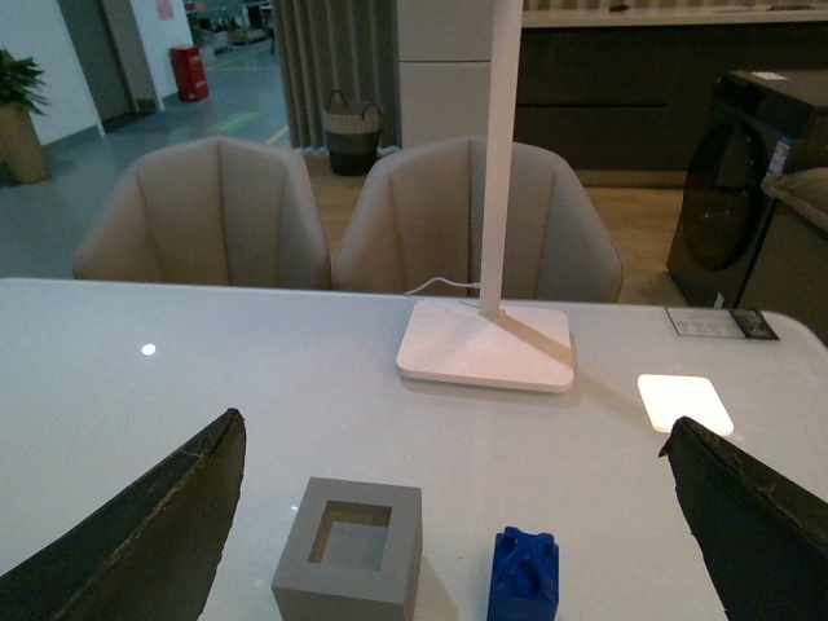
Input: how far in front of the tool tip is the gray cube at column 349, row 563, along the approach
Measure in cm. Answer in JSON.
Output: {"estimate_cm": 14.8}
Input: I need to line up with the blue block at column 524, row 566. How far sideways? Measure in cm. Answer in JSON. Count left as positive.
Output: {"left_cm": -6.6}
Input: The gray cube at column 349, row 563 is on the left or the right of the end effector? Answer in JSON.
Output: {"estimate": "left"}
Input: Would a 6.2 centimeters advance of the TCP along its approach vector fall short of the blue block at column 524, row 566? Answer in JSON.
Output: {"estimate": true}
